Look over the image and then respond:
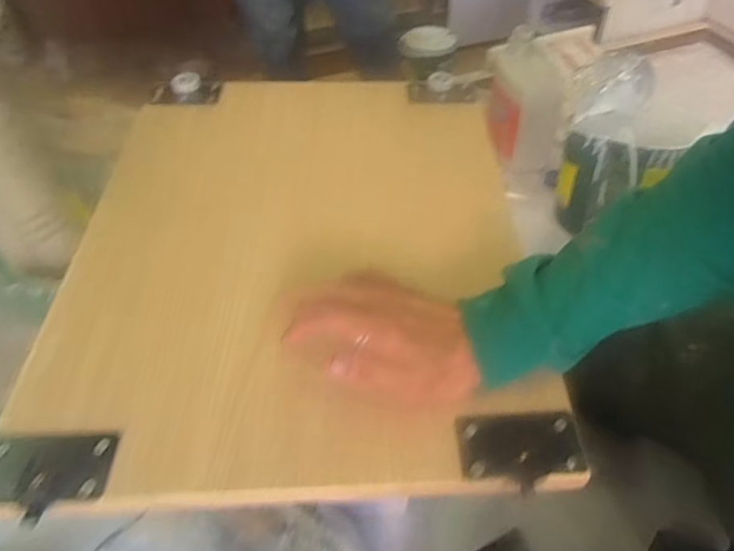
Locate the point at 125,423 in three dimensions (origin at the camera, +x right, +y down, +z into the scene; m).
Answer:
(-0.164, 0.100, 0.393)

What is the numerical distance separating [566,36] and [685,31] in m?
0.393

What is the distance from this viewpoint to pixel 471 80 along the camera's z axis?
1278mm

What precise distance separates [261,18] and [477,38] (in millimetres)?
984

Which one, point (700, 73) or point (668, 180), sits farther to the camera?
point (700, 73)

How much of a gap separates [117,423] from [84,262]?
0.520 feet

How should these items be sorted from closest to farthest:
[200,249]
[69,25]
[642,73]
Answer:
[200,249] < [642,73] < [69,25]

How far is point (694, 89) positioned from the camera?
1.285m

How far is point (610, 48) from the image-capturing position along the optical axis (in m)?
1.332

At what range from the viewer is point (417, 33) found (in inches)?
70.20

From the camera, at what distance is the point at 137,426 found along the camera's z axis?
0.392 meters

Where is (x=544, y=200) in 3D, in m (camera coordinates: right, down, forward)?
(0.337, -0.142, 1.011)

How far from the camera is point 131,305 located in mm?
456

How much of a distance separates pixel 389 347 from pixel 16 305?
26.92 inches

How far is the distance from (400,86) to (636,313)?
0.411 meters

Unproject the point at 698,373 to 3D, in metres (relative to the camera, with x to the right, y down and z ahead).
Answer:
(0.336, 0.098, 0.541)

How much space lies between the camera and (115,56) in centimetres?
202.8

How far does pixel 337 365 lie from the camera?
371mm

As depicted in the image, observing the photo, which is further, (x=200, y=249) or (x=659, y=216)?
(x=200, y=249)

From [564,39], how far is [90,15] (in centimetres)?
156.6

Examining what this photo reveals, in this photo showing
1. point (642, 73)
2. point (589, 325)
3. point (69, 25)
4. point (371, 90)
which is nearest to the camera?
point (589, 325)

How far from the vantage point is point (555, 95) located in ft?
3.250

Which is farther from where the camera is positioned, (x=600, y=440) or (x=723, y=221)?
(x=600, y=440)
